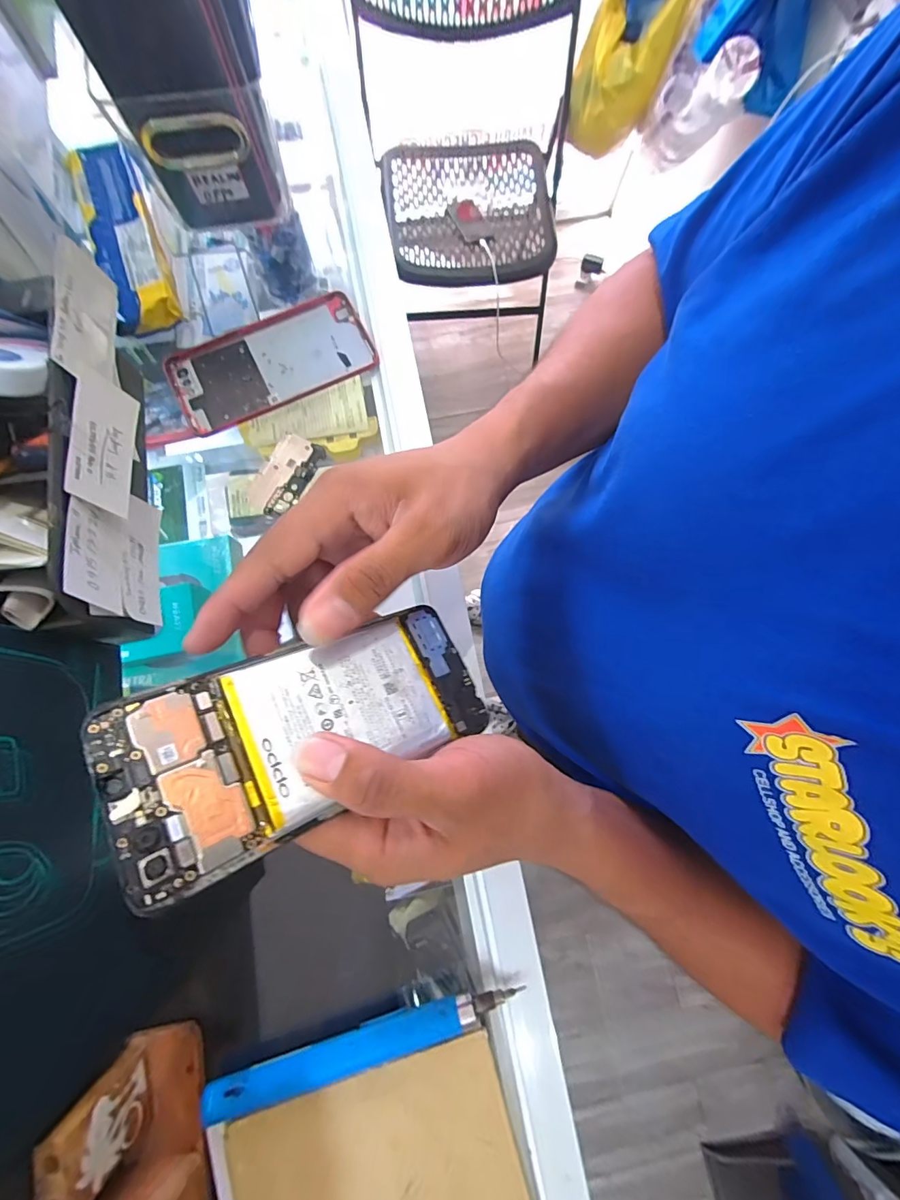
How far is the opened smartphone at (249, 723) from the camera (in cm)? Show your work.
Edge pixels: (106, 826), (458, 651)
Real span across the view ≈ 16.5 cm
Apparent span = √((458 - 106)² + (826 - 651)²) = 393 px
Focal length ≈ 450 px
Depth = focal length × real span / apparent span = 450 × 16.5 / 393 = 18.9 cm
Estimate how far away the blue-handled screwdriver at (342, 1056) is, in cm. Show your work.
Edge pixels: (201, 1107), (523, 988)
Real span across the view ≈ 20.1 cm
Apparent span = √((523 - 201)² + (1107 - 988)²) = 343 px
Depth = focal length × real span / apparent span = 450 × 20.1 / 343 = 26.4 cm
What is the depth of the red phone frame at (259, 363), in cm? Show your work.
Edge pixels: (177, 400), (363, 325)
Real span across the view ≈ 15.8 cm
Apparent span = √((363 - 177)² + (400 - 325)²) = 201 px
Depth = focal length × real span / apparent span = 450 × 15.8 / 201 = 35.4 cm
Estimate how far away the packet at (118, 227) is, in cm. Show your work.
Edge pixels: (91, 147), (158, 332)
Real span across the view ≈ 15.6 cm
Apparent span = √((158 - 91)² + (332 - 147)²) = 197 px
Depth = focal length × real span / apparent span = 450 × 15.6 / 197 = 35.6 cm
